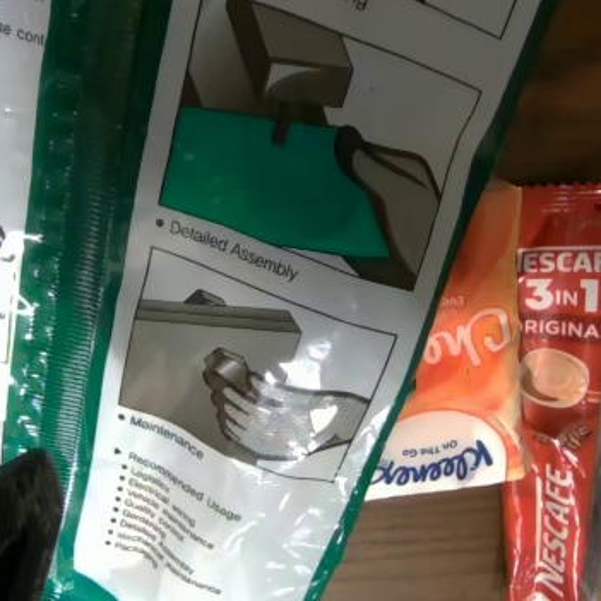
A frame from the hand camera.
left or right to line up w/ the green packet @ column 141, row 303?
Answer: For the green packet @ column 141, row 303, it's left.
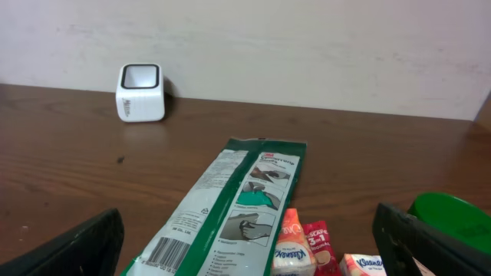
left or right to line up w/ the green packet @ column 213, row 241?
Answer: For the green packet @ column 213, row 241, it's left.
